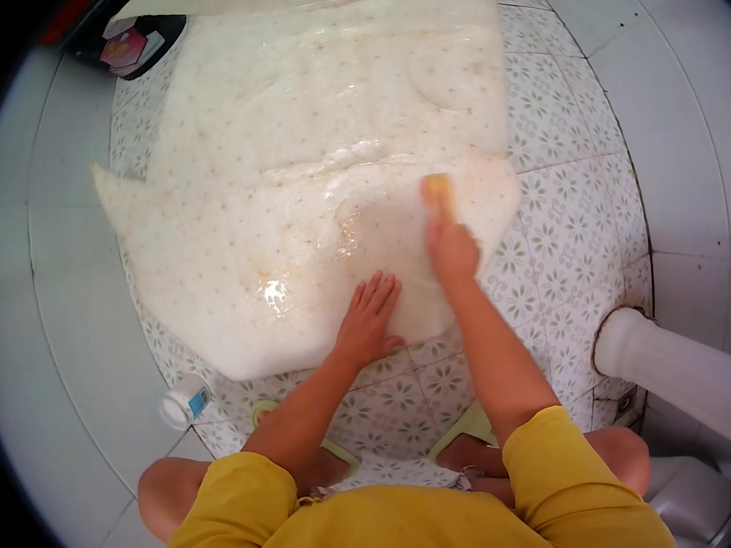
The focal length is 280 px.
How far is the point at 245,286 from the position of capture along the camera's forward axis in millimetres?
470

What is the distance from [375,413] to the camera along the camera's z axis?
1.765 ft

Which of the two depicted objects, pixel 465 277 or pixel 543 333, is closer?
pixel 465 277

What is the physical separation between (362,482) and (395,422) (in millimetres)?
223

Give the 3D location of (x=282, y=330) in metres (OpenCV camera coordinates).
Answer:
(-0.148, 0.099, 0.476)

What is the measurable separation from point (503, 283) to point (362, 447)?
0.472 m

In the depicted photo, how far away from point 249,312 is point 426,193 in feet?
1.213

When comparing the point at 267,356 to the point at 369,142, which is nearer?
the point at 369,142

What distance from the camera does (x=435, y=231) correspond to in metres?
0.425

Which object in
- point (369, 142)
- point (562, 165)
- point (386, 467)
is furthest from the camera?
point (386, 467)

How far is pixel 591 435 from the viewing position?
0.712 ft

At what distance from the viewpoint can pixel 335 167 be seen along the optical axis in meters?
0.443

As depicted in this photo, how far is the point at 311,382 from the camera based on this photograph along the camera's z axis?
1.177ft

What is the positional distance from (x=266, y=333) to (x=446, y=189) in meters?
0.399

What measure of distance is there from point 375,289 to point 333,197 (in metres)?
0.168

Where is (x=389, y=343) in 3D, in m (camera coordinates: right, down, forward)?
(0.038, 0.113, 0.451)

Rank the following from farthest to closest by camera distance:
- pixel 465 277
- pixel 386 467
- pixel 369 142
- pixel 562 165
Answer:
1. pixel 386 467
2. pixel 562 165
3. pixel 369 142
4. pixel 465 277

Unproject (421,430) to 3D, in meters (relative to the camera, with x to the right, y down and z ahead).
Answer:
(0.116, 0.347, 0.543)

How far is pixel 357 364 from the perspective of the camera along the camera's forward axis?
0.407 meters

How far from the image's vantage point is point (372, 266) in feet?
1.537

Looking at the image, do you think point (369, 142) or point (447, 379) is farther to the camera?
point (447, 379)

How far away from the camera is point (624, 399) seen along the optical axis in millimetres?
573

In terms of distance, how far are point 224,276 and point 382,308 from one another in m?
0.294
